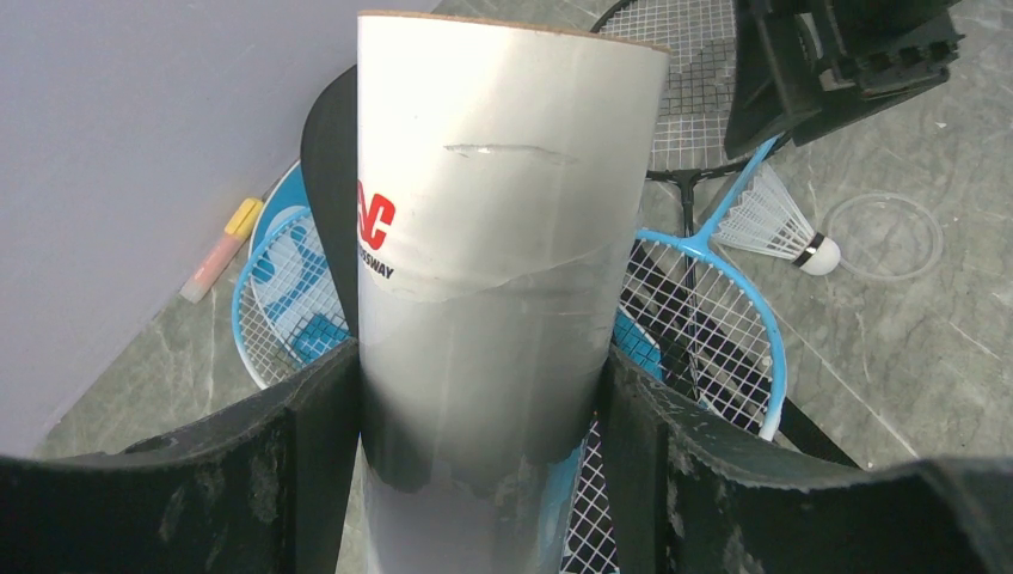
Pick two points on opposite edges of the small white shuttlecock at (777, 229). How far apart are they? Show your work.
True size: about 8.3 cm
Edge pixels: (737, 200), (833, 269)
Apparent size = sqrt((833 - 737)^2 + (269 - 200)^2) = 118 px
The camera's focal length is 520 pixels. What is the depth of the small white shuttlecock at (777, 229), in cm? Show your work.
Depth = focal length * true size / apparent size = 520 * 8.3 / 118 = 36.6 cm
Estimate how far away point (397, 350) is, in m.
0.11
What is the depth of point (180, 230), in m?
0.49
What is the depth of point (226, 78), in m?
0.46
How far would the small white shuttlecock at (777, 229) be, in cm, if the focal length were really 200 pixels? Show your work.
Depth = focal length * true size / apparent size = 200 * 8.3 / 118 = 14.1 cm
